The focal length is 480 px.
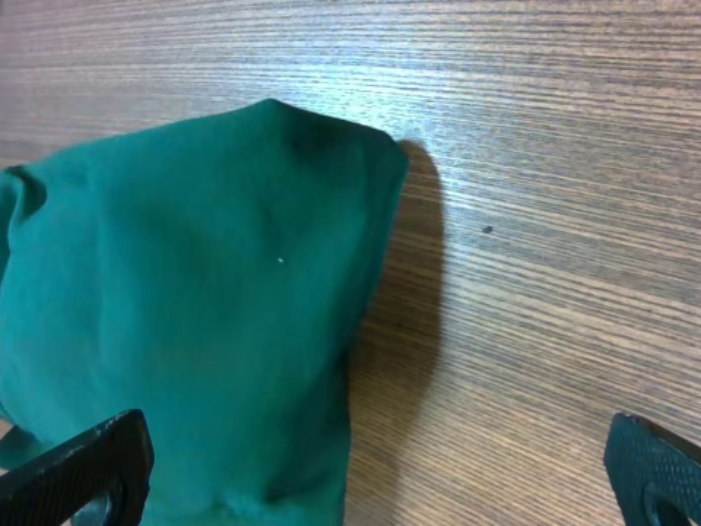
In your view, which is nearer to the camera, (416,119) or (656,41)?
(656,41)

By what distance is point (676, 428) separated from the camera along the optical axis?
14.3 centimetres

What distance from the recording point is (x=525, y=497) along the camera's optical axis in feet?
0.563

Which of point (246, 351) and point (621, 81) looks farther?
point (246, 351)

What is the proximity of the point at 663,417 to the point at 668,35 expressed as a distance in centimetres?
12.3

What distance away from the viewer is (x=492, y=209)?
0.175 meters

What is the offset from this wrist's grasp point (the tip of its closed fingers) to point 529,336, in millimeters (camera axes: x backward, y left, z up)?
(-74, -58, 7)

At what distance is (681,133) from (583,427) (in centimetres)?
10.3

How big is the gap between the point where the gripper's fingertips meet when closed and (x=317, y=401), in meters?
0.106

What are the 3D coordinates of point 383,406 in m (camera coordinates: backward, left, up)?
(-0.205, -0.015, -0.062)

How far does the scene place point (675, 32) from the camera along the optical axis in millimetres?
140

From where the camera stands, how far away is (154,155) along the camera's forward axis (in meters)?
0.194

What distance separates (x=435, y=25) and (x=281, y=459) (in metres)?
0.185

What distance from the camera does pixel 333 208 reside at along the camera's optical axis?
0.621ft

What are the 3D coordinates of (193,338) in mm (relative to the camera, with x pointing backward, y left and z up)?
(-193, 61, -30)

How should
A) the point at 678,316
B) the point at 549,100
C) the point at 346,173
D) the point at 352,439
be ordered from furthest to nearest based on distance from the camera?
the point at 352,439
the point at 346,173
the point at 549,100
the point at 678,316

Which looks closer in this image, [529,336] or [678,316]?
[678,316]

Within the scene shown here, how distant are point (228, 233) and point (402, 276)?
0.072 meters

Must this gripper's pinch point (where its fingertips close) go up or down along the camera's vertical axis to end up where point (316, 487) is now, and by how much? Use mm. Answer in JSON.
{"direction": "down", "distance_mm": 60}

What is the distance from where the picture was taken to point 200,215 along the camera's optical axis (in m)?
0.193

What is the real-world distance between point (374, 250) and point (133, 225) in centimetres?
9.5

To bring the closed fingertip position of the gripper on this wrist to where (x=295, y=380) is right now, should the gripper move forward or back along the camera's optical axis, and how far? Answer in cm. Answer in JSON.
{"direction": "forward", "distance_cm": 9.5}

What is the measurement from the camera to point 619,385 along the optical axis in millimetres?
152

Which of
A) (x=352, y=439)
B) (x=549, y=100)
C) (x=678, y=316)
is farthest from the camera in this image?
(x=352, y=439)

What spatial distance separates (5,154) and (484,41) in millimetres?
387

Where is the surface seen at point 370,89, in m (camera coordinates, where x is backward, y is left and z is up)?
(-0.204, -0.009, 0.075)

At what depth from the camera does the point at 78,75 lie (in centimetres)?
33.1
